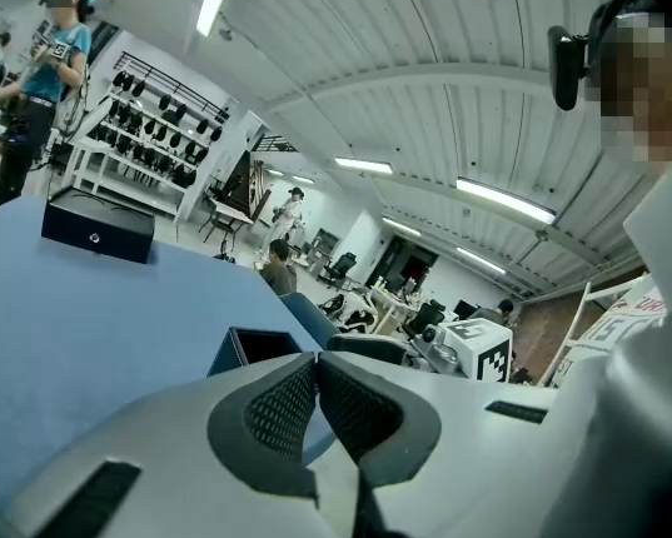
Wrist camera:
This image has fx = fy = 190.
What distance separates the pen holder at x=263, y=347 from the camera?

0.21 m

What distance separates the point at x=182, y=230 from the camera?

2.41 m

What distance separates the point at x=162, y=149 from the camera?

1.81 m

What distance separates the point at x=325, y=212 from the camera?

4.74 m

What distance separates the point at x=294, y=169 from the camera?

4.59 m

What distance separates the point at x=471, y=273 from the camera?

4.28 m

